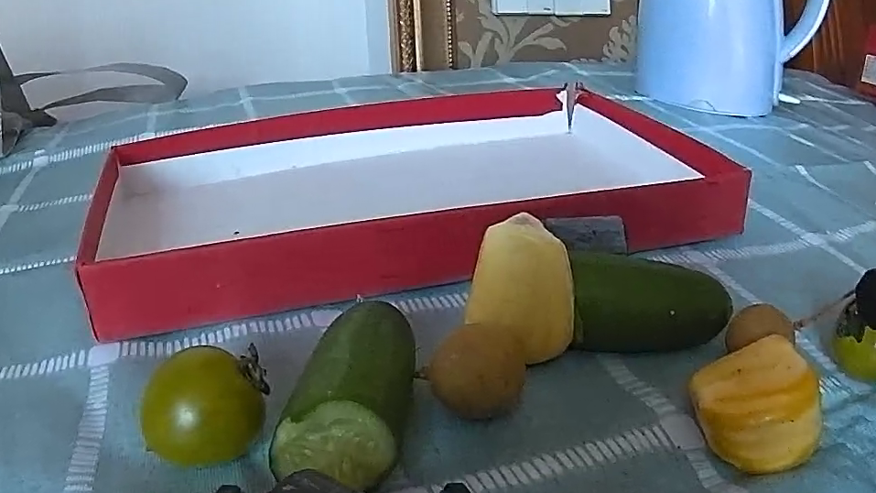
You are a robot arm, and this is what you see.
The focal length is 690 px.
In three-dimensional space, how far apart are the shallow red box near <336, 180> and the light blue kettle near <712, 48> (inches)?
16.2 inches
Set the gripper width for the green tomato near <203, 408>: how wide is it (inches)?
1.4 inches
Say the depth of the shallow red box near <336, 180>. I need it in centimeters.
39.4 centimeters
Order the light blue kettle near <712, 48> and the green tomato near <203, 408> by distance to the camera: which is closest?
the green tomato
